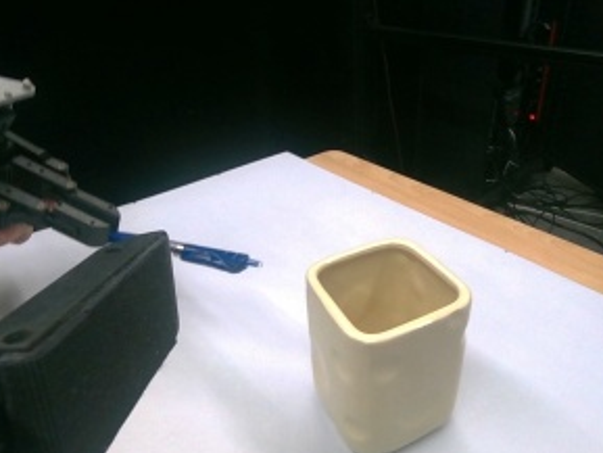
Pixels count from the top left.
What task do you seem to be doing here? A pen is being held by a gripper, probably to be put into the square container.
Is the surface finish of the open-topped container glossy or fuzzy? Smooth and glossy
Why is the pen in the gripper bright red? The pen isn't red; it is blue.
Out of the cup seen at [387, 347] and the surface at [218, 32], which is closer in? the cup seen at [387, 347]
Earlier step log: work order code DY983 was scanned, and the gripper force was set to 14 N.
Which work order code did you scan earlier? The work order code scanned earlier was DY983.
